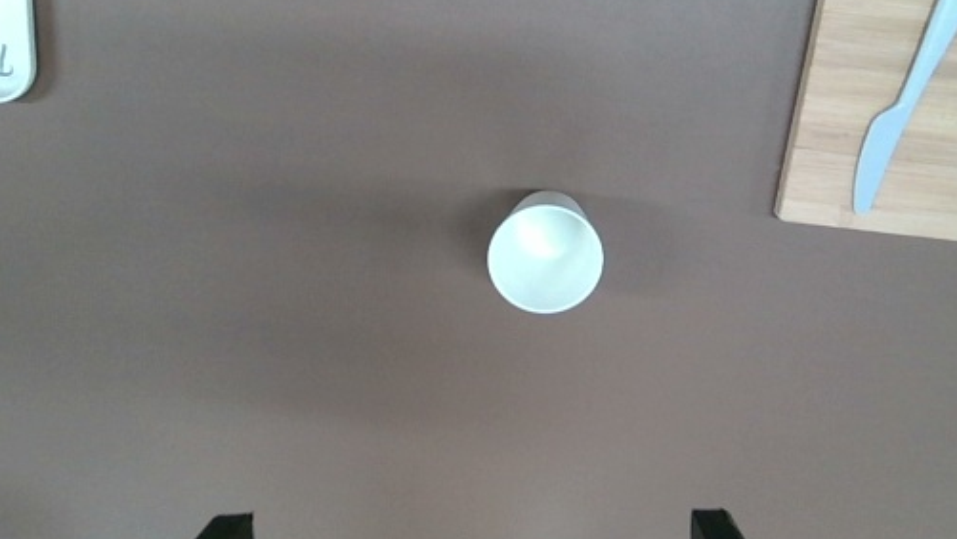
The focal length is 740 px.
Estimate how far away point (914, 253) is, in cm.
56.3
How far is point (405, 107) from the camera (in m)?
0.553
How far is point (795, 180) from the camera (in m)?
0.544
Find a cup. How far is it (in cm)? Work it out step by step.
Location: (545, 251)
Opposite edges: (505, 296), (585, 217)
Span in the image = sqrt((585 - 505)**2 + (296 - 217)**2) = 112 px
Real span ~ 8.6 cm
Distance from the camera = focal length * real span / span in the image = 740 * 8.6 / 112 = 56.8 cm
